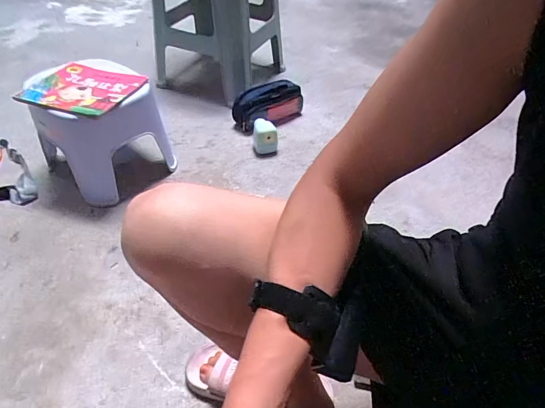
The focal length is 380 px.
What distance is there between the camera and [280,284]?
283 mm

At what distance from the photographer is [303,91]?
1.209 metres

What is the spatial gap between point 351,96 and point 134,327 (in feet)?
3.369

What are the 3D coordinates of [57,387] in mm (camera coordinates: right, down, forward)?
(-355, 304, 624)

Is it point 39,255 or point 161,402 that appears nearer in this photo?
point 161,402

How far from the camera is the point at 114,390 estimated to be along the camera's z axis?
61.9 centimetres

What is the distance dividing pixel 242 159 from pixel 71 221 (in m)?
0.445

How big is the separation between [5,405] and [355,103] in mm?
1226

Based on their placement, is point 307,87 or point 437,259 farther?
point 307,87

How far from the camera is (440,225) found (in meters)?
0.889

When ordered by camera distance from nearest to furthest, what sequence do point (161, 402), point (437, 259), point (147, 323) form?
point (437, 259), point (161, 402), point (147, 323)

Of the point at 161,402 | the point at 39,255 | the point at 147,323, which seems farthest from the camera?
the point at 39,255

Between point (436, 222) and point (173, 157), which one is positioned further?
point (173, 157)

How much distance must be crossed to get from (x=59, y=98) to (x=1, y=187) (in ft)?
0.965

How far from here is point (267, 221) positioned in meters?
0.326

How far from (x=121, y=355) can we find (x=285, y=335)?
50.9 centimetres

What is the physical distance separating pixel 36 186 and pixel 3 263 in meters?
0.222

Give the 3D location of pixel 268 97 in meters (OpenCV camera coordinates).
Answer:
(-0.010, -0.315, 1.129)

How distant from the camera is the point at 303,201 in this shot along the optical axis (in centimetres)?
30.9

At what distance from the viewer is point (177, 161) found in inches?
40.64

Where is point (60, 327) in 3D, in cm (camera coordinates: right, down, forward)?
(-39.0, 22.9, 69.9)

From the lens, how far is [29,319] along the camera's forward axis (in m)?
0.707

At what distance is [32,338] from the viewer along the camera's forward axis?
2.238ft
